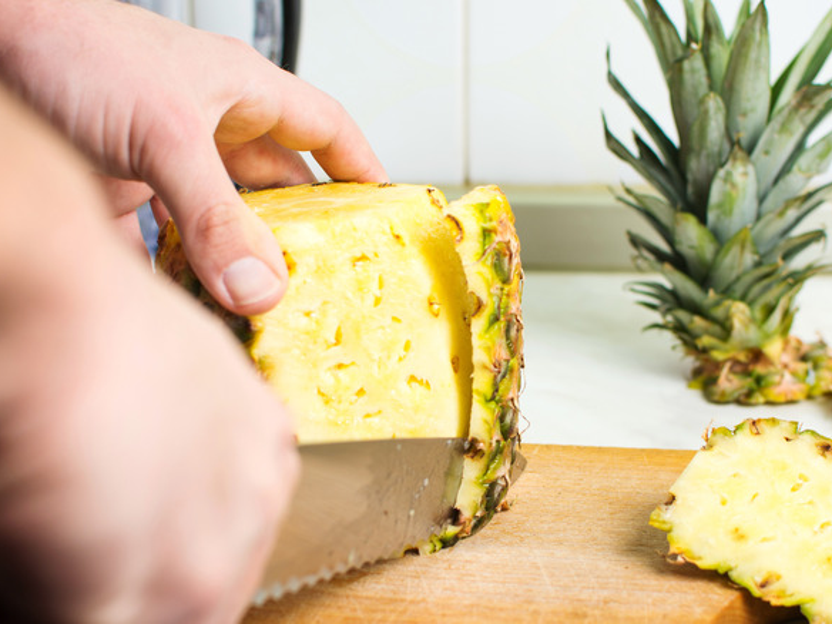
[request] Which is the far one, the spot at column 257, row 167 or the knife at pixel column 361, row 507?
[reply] spot at column 257, row 167
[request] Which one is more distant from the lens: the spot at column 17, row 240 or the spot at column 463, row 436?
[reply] spot at column 463, row 436
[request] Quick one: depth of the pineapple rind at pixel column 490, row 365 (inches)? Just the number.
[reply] 16.5
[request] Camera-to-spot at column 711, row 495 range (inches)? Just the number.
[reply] 16.2
